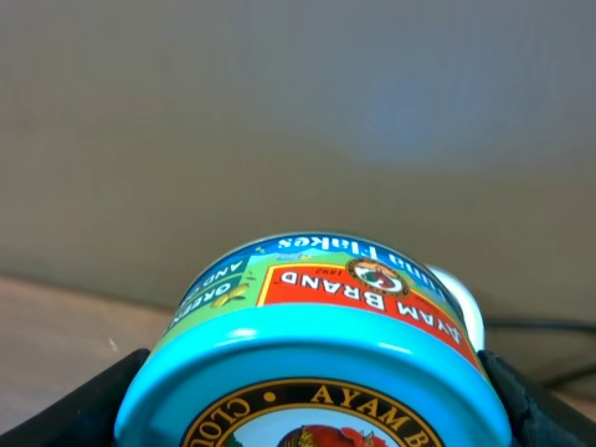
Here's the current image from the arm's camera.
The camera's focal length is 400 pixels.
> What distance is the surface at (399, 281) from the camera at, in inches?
3.1
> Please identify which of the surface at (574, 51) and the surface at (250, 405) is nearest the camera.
surface at (250, 405)
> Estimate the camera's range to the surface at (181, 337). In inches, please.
2.7
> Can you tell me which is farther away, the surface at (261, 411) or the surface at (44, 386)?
surface at (44, 386)
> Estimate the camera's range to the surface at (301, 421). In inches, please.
2.7
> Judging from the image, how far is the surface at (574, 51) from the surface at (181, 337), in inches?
6.1
